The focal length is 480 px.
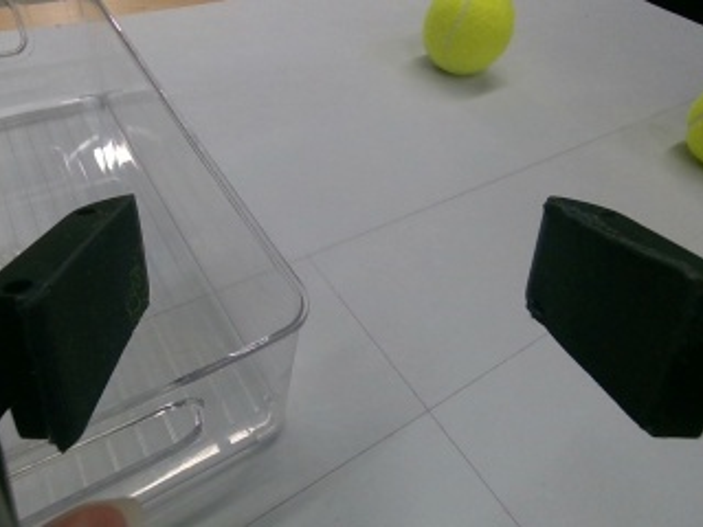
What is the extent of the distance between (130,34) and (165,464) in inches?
13.47

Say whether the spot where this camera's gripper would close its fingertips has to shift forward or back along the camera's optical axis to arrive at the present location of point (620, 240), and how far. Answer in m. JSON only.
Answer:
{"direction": "back", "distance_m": 0.025}

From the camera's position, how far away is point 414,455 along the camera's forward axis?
180mm

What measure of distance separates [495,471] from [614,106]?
0.329 m

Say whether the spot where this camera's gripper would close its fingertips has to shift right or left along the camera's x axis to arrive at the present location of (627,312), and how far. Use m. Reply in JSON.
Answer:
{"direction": "right", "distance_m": 0.050}

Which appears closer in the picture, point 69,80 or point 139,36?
point 69,80

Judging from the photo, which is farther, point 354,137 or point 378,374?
point 354,137

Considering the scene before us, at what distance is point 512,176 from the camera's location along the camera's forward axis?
0.308 meters

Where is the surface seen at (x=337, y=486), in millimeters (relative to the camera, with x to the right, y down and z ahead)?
(-5, 78, 167)

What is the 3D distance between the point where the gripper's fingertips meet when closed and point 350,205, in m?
0.159

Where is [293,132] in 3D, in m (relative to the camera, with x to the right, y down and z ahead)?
(-0.037, -0.083, 0.301)

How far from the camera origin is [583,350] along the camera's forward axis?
0.091 metres

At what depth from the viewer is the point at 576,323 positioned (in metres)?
0.092

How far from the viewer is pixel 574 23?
0.502 meters

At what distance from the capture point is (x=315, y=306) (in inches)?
8.49

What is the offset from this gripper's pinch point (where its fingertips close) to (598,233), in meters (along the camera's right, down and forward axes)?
(0.048, -0.001, -0.022)

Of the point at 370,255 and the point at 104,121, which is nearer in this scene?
the point at 370,255

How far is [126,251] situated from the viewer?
9.0cm

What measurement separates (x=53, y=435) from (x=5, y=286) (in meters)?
0.024

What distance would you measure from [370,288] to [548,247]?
135 mm

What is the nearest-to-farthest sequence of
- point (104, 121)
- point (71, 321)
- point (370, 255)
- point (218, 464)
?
point (71, 321) < point (218, 464) < point (370, 255) < point (104, 121)

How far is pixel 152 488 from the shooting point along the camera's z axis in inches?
5.96

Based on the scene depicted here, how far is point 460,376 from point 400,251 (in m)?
0.071

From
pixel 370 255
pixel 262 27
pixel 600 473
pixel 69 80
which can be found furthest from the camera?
pixel 262 27

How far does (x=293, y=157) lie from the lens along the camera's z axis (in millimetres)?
284

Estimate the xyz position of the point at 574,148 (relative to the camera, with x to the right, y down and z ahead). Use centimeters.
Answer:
(15.2, -7.9, 34.2)

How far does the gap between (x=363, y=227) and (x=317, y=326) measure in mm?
69
